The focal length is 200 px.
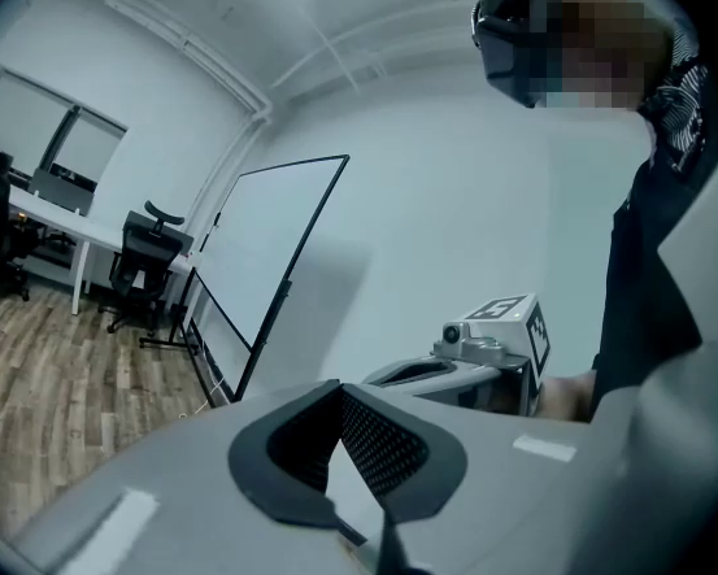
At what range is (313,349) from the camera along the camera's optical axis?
3.377ft

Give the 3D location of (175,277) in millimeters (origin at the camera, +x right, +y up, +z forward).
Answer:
(-2224, 136, 1817)

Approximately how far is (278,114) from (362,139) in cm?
190.9

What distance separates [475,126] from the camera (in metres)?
0.920

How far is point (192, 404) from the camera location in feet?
3.198

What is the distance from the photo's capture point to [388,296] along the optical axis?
923mm

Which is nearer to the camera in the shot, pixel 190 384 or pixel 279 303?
pixel 279 303

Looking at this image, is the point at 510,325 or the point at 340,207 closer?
the point at 510,325

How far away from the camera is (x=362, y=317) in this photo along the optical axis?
95.4cm

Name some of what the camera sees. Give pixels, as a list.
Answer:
- brown wood-plank floor (14,375)
- white desk (55,225)

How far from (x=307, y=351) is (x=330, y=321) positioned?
8.92 inches

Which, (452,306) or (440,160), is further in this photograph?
(440,160)

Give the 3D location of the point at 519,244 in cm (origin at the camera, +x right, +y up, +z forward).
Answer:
(67.3, 17.8, 70.0)

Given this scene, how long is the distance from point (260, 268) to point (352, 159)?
109.0 cm

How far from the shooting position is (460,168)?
0.913 meters

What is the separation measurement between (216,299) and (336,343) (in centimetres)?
72.7

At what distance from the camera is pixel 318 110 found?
6.154 feet

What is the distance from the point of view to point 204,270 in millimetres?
1158
